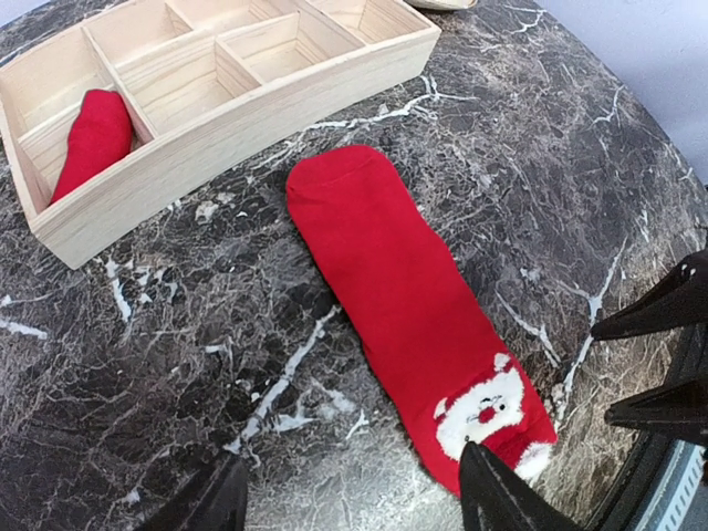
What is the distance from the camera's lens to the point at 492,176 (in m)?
0.28

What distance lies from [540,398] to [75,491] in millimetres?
285

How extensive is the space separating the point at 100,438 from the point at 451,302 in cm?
21.4

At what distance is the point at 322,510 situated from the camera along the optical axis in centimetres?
17.0

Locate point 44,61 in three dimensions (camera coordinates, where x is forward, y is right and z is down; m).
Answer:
(0.187, -0.218, -0.149)

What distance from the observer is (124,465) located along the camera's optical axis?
156mm

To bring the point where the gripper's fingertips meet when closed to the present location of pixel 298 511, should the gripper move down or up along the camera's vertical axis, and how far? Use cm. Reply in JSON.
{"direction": "down", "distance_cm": 7.5}

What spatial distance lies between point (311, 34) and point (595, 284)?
0.30 metres

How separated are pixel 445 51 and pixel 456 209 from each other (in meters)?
0.19

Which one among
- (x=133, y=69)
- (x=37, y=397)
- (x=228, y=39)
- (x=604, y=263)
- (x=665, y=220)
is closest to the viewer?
(x=37, y=397)

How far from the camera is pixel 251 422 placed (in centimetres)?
18.1

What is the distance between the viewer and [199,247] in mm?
208

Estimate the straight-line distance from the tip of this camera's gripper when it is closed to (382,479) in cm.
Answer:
11.3

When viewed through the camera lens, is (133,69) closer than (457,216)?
Yes

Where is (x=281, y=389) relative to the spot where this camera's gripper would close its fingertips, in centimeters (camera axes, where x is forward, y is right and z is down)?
(10.0, -3.5, 1.2)

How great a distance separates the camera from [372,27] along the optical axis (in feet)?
0.97

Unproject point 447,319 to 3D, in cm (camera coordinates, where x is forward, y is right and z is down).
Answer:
(21.3, 5.9, 3.0)

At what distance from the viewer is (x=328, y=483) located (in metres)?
0.18

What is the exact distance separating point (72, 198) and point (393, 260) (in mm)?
176

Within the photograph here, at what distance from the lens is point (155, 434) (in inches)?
6.57

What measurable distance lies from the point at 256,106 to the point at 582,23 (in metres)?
0.58

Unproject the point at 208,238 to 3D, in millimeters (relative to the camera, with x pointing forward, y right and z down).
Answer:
(211, -79, -17)

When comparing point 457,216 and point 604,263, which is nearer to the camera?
point 457,216

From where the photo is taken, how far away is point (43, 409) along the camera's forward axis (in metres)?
0.15

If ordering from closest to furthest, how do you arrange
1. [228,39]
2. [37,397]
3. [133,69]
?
[37,397]
[133,69]
[228,39]

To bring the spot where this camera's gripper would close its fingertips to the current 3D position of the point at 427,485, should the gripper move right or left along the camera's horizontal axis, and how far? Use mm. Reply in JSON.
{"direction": "right", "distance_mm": 44}

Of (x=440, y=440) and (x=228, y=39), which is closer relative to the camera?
(x=440, y=440)
